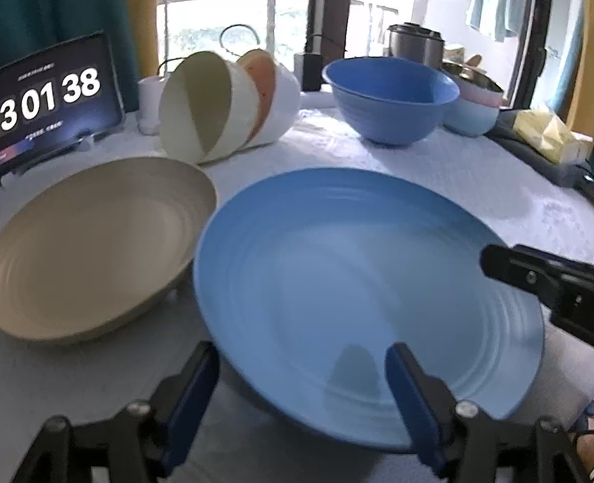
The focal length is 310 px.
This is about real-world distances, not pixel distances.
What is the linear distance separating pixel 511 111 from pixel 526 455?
610mm

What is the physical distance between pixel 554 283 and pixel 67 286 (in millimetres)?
260

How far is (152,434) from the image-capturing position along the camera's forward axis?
0.210 feet

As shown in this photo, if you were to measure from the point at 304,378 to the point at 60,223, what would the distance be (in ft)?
0.772

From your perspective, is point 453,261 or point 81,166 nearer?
point 453,261

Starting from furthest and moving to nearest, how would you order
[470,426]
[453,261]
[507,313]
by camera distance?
[453,261], [507,313], [470,426]

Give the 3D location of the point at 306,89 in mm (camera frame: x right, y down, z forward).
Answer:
(15, -248, 457)

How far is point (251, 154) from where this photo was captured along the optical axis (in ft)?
1.028

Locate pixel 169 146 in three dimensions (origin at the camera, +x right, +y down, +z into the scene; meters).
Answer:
(-0.135, -0.104, 0.298)

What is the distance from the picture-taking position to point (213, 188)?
0.668 ft

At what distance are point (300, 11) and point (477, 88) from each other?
181.3 cm

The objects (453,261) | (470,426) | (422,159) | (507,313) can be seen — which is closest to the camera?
(470,426)

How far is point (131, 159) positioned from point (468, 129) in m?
0.464

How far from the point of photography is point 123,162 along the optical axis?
24.1 centimetres

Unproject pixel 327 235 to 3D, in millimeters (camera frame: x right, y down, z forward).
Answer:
(19, -4, 194)

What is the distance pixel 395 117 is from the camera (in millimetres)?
289

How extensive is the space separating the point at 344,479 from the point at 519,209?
31.2 cm

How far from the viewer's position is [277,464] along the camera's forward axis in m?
0.100

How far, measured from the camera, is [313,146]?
338mm

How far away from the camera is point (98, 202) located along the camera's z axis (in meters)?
0.227

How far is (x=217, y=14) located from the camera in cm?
148.2

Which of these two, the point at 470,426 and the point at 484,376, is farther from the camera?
the point at 484,376

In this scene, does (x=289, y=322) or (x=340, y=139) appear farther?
(x=340, y=139)
